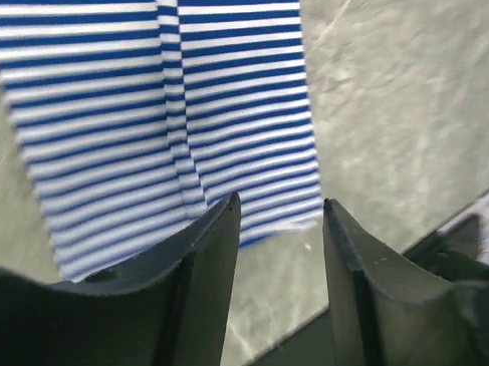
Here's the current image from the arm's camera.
Query: Is the striped cloth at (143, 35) located at the right of the gripper, in this picture? Answer yes or no.
Result: no
Query: How far ahead of the fingertips, in the direction they point, is the striped cloth? Report lengths in cm.
Result: about 11.6 cm
